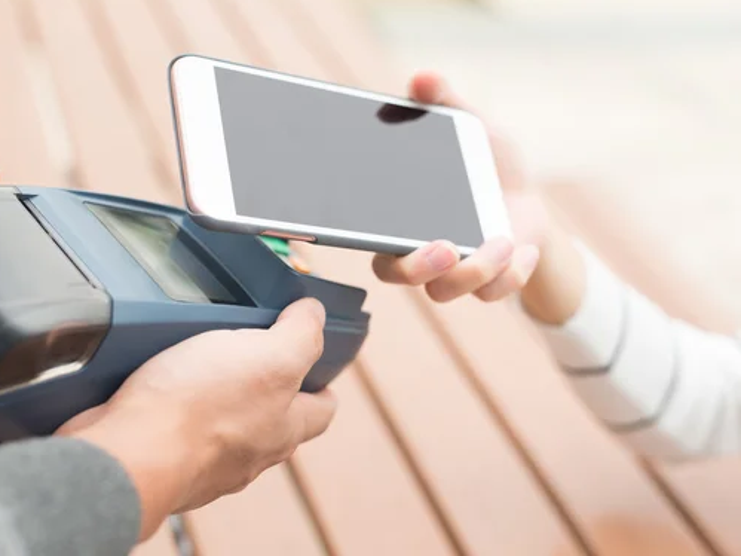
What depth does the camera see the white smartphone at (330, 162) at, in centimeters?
59.0 centimeters

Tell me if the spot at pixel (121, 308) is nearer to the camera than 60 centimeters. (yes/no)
yes

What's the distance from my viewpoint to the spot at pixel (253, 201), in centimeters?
53.9 centimeters

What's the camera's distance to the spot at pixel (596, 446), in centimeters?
70.9 centimeters

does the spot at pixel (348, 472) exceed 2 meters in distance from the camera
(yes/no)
no

